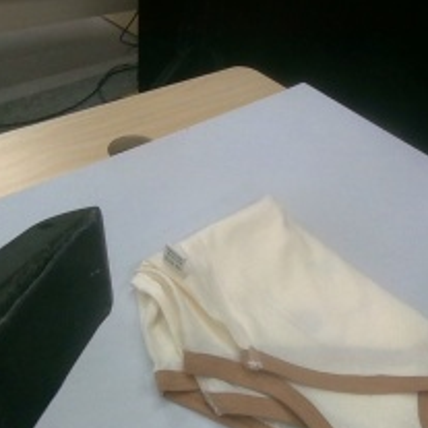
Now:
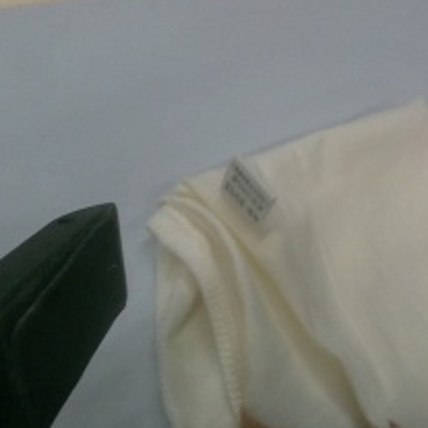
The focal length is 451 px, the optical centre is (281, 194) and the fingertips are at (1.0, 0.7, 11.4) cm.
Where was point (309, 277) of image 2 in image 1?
[211, 294]
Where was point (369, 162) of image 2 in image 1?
[240, 234]
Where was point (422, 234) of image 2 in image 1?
[271, 266]
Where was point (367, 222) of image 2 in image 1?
[241, 264]
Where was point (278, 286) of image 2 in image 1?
[195, 299]
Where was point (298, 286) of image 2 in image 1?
[205, 297]
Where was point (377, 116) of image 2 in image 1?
[243, 210]
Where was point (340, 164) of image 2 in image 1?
[225, 238]
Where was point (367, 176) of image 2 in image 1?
[239, 242]
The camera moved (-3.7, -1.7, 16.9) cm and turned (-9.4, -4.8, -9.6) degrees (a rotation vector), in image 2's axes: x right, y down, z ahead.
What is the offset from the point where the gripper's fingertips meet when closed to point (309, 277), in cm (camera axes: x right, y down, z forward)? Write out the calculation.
In image 1: (211, 294)
Lens distortion: small
Corrected for the turn = (211, 294) rotated by (9.4, 4.8, 9.6) degrees = (241, 209)
Disparity in x = 241 - 309 = -68 px
Pixels from centre = 241 - 281 = -40 px
Depth = (focal length × move right - pixels from centre × move ahead) / disparity = (451 × (-3.7) - (-40) × 16.9) / (-68) = (-1668.7 - (-676)) / (-68) = -992.7 / (-68) = 14.6 cm
Right of the camera = (x - centre x) × depth / focal length = (309 - 281) × 14.6 / 451 = 0.9 cm
Down from the camera = (y - centre y) × depth / focal length = (277 - 194) × 14.6 / 451 = 2.7 cm
Offset = (right, down, depth) - fingertips = (0.9, 2.7, 14.6) - (1.0, 0.7, 11.4) = (-0.1, 2.0, 3.2) cm
Between the fingers? no
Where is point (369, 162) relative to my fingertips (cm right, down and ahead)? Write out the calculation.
In image 1: (240, 234)
Lens distortion: small
Corrected for the turn = (240, 234) rotated by (9.4, 4.8, 9.6) degrees = (278, 156)
Disparity in x = 278 - 369 = -91 px
Pixels from centre = 278 - 281 = -3 px
Depth = (focal length × move right - pixels from centre × move ahead) / disparity = (451 × (-3.7) - (-3) × 16.9) / (-91) = (-1668.7 - (-50.7)) / (-91) = -1618 / (-91) = 17.8 cm
Right of the camera = (x - centre x) × depth / focal length = (369 - 281) × 17.8 / 451 = 3.5 cm
Down from the camera = (y - centre y) × depth / focal length = (162 - 194) × 17.8 / 451 = -1.3 cm
Offset = (right, down, depth) - fingertips = (3.5, -1.3, 17.8) - (1.0, 0.7, 11.4) = (2.5, -2.0, 6.4) cm
Between the fingers? no
